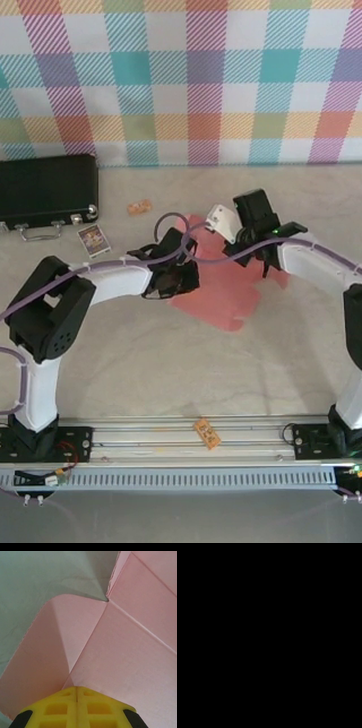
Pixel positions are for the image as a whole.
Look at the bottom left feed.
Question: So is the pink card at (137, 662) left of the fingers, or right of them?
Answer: Right

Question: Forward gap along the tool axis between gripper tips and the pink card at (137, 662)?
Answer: 0.02 meters

